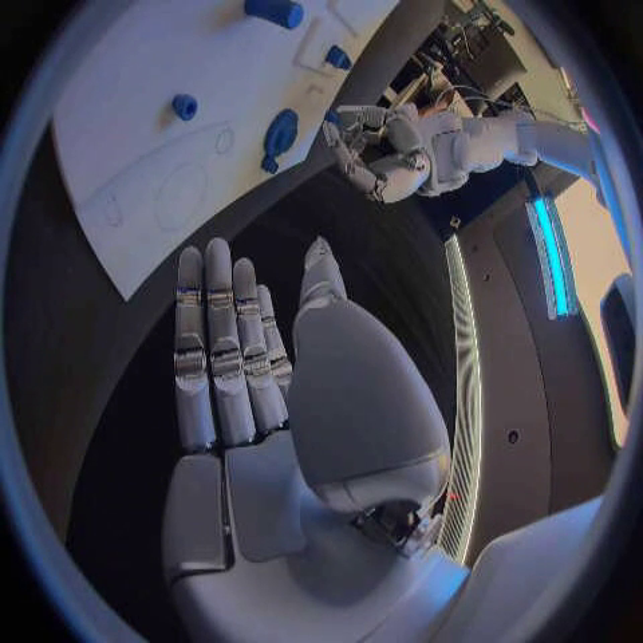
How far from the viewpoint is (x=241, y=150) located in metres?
0.17

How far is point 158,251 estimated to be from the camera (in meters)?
0.14

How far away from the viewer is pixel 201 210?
0.575 ft

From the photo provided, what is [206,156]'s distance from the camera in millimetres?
128

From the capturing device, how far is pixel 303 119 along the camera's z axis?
221 mm

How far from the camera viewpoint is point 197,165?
0.13 m

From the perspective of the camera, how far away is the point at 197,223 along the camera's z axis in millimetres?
182

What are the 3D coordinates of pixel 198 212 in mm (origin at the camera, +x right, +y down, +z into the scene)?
(-139, -103, 172)

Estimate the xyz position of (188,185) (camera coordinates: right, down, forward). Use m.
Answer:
(-0.127, -0.107, 0.132)

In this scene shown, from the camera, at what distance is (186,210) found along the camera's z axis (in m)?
0.15
